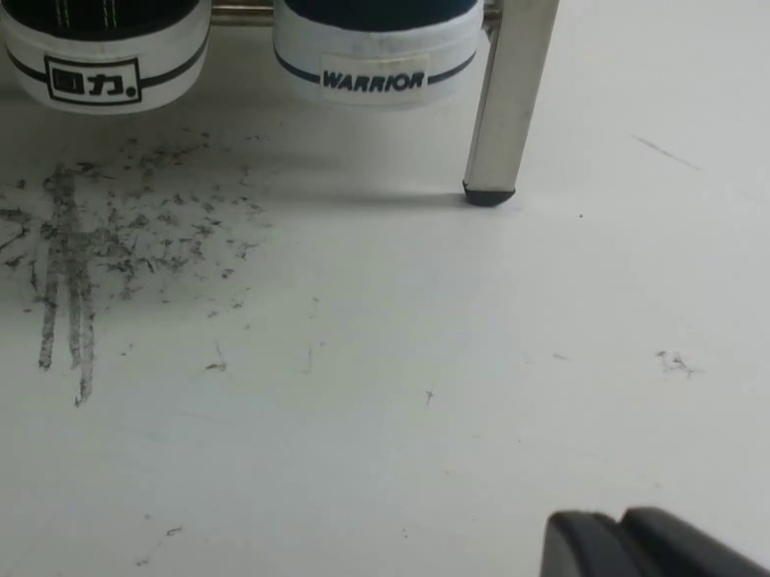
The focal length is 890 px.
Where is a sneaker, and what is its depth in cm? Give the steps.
Location: (105, 55)
Opposite edges: (10, 57), (204, 57)
Size in pixels = 204 - 10 = 194 px
True size: about 6.5 cm
Depth = focal length * true size / size in pixels = 890 * 6.5 / 194 = 29.8 cm
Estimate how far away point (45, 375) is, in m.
0.32
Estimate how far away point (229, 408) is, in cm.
30.7
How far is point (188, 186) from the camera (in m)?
0.41
